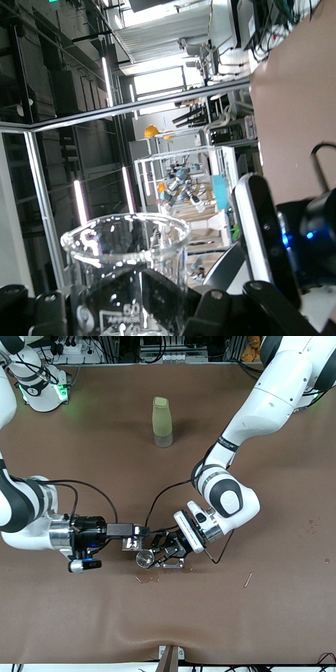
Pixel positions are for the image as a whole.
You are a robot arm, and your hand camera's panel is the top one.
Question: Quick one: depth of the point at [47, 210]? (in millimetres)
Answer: Roughly 1411 mm from the viewpoint.

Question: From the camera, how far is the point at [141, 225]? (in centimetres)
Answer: 13.0 cm from the camera.

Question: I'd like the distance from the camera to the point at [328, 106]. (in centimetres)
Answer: The camera is 63.8 cm from the point at [328, 106].

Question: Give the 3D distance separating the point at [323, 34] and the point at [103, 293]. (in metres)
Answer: About 0.719 m.

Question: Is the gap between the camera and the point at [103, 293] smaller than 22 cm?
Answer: Yes

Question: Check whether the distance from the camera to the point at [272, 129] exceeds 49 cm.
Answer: Yes

